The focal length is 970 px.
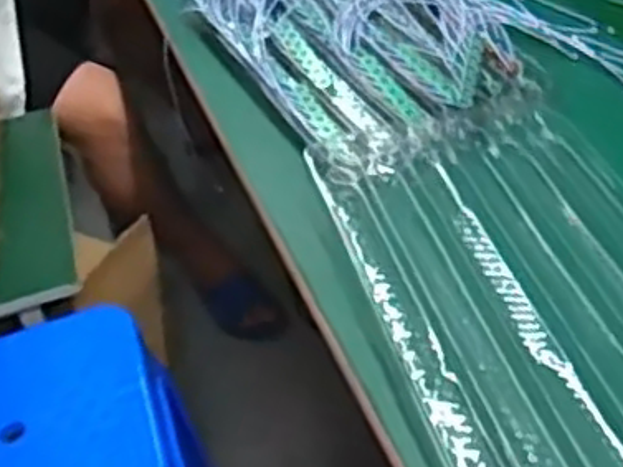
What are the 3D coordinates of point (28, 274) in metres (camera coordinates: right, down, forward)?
(-0.332, 0.047, 1.183)

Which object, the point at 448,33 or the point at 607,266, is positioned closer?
the point at 607,266

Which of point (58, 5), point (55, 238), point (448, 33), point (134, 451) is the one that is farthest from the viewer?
point (58, 5)

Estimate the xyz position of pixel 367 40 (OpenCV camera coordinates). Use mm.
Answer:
(53, -183, 906)

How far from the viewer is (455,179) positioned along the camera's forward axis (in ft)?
2.436

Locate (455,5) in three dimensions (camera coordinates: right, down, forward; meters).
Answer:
(0.138, -0.220, 0.915)

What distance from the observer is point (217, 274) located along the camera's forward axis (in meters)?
1.578

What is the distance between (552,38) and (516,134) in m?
0.163

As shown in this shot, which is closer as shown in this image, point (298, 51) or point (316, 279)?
point (316, 279)

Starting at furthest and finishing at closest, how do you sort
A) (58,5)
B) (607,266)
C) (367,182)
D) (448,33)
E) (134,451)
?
(58,5) > (134,451) > (448,33) > (367,182) > (607,266)

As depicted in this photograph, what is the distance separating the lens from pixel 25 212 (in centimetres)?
120.9

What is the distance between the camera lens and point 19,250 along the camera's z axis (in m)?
1.190

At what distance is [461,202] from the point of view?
0.724 metres

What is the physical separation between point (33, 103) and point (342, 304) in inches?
35.32

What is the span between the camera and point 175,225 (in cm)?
156.1

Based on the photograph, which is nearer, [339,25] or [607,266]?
[607,266]

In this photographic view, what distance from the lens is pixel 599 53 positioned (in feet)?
2.891

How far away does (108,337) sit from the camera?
1.115 metres

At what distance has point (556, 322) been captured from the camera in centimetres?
64.1

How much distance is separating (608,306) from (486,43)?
0.322 metres

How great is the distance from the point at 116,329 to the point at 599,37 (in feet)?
2.018

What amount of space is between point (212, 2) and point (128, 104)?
51.4cm
